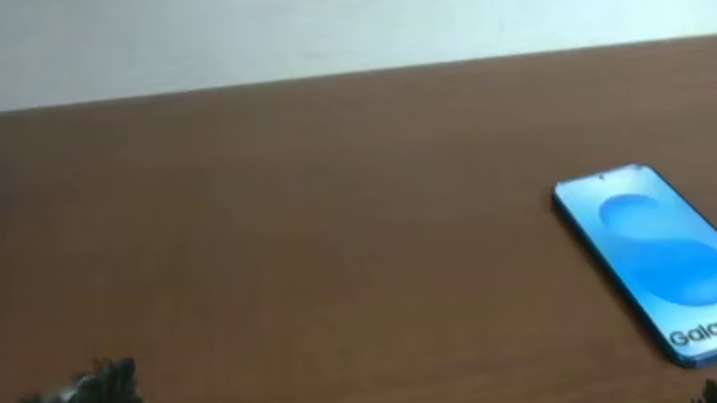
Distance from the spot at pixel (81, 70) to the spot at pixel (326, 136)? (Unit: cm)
Close to 27.8 centimetres.

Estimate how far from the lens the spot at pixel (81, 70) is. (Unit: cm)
The spot at pixel (81, 70) sits about 63.6 centimetres away.

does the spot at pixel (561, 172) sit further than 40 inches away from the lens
No

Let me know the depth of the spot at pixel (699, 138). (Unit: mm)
446 millimetres or so.

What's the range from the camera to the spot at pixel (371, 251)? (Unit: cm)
39.4 centimetres, roughly.

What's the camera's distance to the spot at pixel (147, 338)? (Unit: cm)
Roughly 36.1 centimetres.

